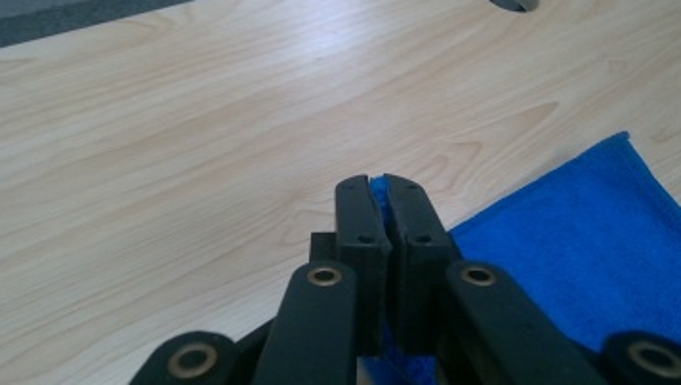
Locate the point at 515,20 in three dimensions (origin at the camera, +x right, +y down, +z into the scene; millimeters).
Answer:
(133, -131, 313)

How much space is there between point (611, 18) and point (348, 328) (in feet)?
1.259

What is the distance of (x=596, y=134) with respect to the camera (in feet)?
0.854

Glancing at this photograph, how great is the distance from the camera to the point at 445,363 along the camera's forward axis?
77 millimetres

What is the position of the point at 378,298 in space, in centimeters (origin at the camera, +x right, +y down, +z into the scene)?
(0.7, 2.1, 8.1)

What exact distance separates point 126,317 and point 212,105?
0.393 ft

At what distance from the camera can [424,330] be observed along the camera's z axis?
81 millimetres

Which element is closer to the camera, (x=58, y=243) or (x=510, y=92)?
(x=58, y=243)

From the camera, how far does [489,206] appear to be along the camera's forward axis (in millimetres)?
219

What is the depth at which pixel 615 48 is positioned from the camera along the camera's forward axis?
31.2 centimetres

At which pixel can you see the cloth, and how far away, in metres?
(615, 244), 0.214 metres

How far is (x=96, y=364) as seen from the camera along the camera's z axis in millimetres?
157

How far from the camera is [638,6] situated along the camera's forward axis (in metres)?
0.348

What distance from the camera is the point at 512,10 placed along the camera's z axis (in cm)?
32.2

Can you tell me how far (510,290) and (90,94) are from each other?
238 mm

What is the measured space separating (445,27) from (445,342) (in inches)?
10.66

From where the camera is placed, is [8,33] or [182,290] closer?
[182,290]

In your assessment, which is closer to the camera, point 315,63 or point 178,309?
point 178,309
